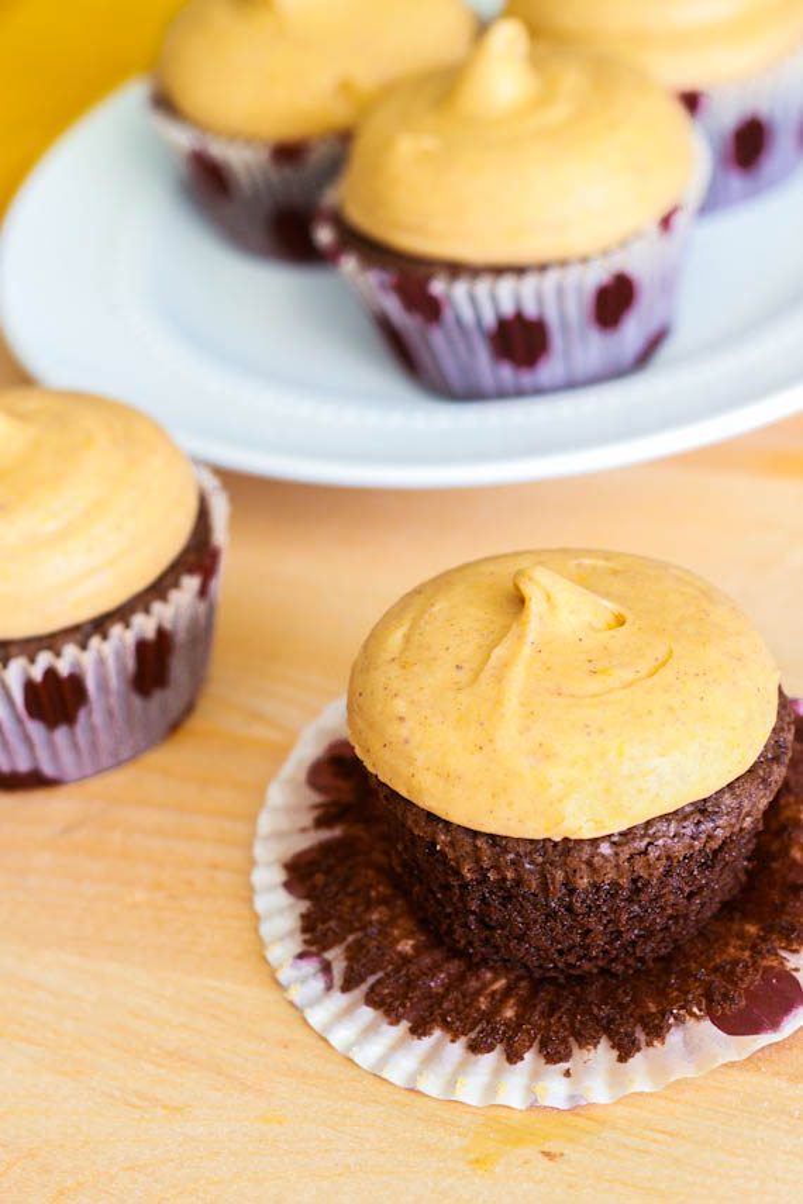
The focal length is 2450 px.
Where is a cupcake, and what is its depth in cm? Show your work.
Position in the image: (568, 756)
Edges: (365, 642), (750, 858)
Apparent size = √((750 - 365)² + (858 - 642)²) = 441 px
Actual size ≈ 6.6 cm
Depth = focal length · actual size / apparent size = 2450 · 6.6 / 441 = 36.7 cm
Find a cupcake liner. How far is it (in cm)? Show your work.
Position in the image: (521, 307)
Edges: (369, 313), (674, 302)
Apparent size = √((674 - 369)² + (313 - 302)²) = 305 px
Actual size ≈ 6.1 cm
Depth = focal length · actual size / apparent size = 2450 · 6.1 / 305 = 49.0 cm
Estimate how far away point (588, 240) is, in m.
0.48
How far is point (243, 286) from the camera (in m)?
0.56
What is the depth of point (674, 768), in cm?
35.9
